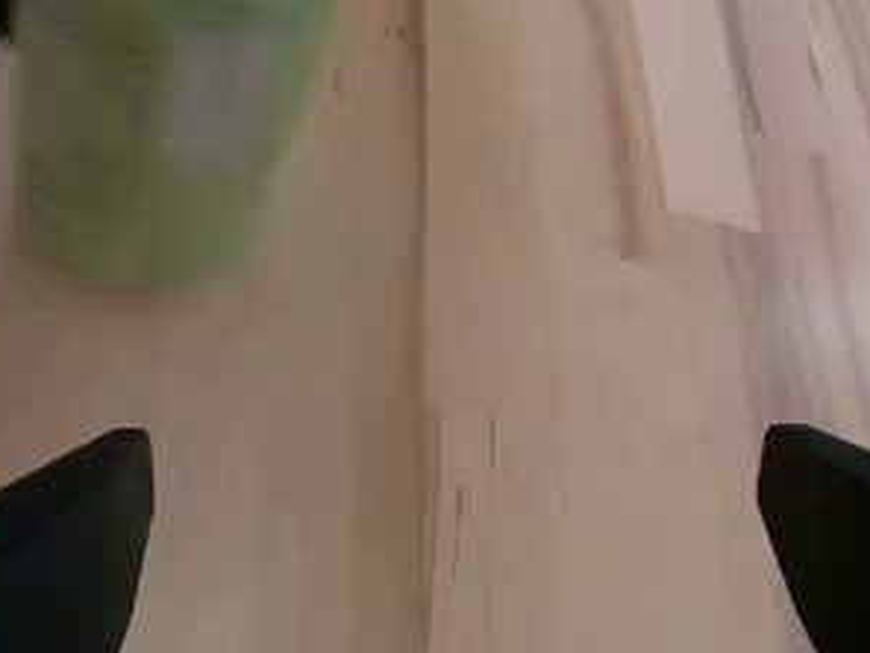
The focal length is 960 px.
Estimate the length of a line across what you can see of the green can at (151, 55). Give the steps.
Real size ≈ 5.9 cm
Opposite edges: (19, 58), (322, 52)
Apparent size = √((322 - 19)² + (58 - 52)²) = 303 px
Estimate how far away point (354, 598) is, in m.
0.233
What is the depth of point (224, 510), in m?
0.232
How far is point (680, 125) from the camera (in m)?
0.365
